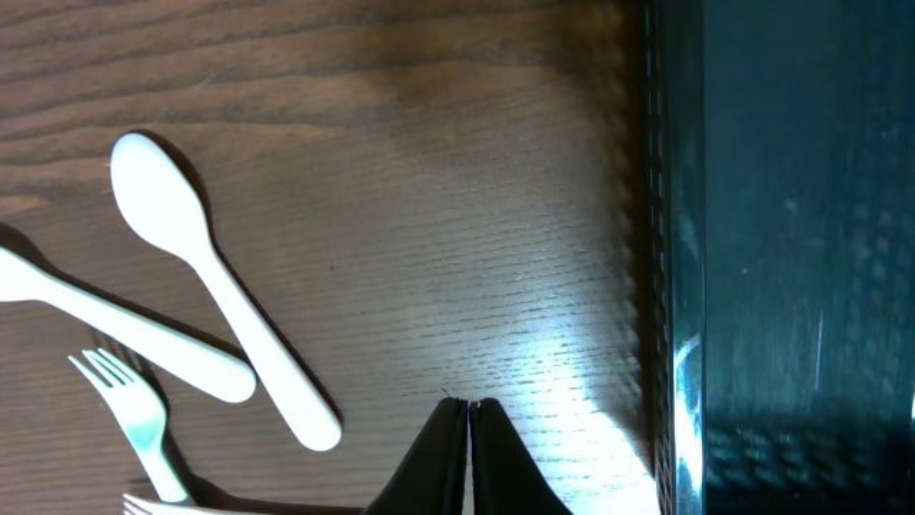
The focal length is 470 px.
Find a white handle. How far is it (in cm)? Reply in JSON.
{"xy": [306, 412], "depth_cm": 21.5}
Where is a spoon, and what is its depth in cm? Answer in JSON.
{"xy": [157, 198], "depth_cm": 18.9}
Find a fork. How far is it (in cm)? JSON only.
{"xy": [129, 394], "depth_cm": 21.8}
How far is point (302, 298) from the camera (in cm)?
20.3
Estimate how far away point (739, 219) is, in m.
0.168
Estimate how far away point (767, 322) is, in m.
0.175
